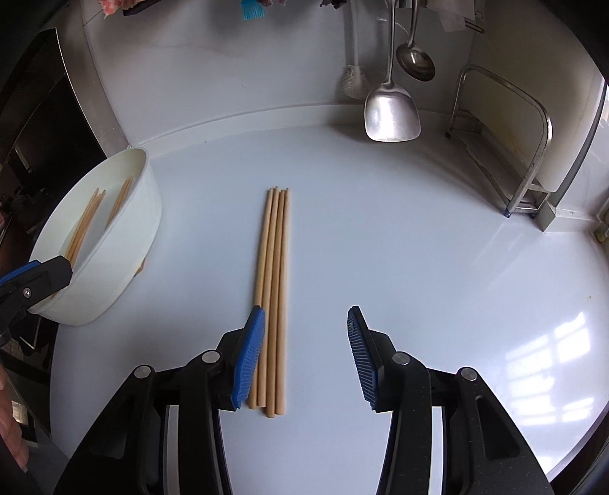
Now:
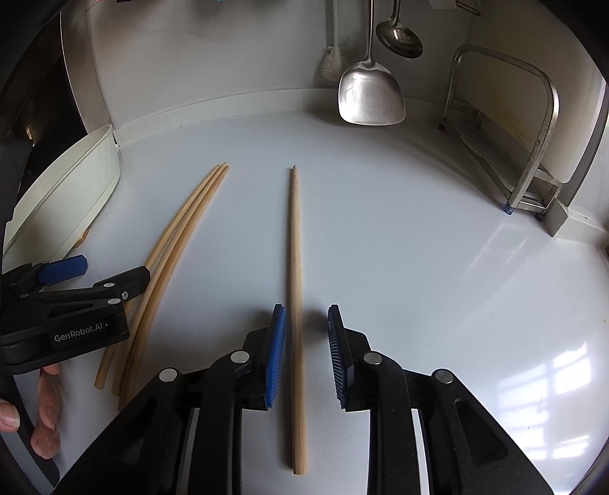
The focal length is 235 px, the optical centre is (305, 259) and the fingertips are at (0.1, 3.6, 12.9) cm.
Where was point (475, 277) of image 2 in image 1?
[481, 272]
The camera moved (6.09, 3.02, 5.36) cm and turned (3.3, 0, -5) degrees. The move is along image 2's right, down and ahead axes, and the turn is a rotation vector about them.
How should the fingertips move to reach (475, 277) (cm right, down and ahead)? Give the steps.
Match in image 1: (481, 272)
Lens distortion: too large to triangulate
Depth by eye ~ 14.2 cm
Right of the camera ~ 12.7 cm
Down from the camera ~ 1.4 cm
Offset = (right, down, depth) - fingertips = (12.7, 1.4, 14.2) - (0.1, 3.6, 12.9) = (12.6, -2.2, 1.3) cm
Between the fingers? no
